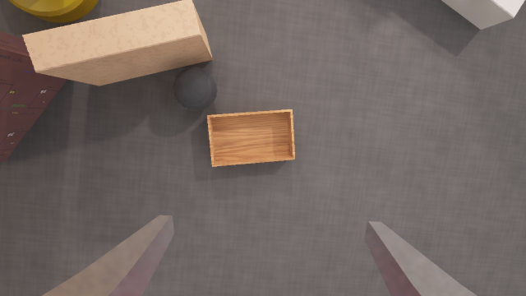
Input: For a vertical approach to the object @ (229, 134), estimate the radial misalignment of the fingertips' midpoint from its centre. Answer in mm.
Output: 19
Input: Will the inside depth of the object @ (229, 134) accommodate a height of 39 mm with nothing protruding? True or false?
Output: False.
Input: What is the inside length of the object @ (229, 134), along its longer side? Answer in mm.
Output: 84
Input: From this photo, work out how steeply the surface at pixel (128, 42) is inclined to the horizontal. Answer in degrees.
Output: 0
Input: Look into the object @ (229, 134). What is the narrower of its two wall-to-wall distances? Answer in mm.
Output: 49
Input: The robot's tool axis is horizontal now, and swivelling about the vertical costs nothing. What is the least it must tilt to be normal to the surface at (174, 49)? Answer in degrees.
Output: 0
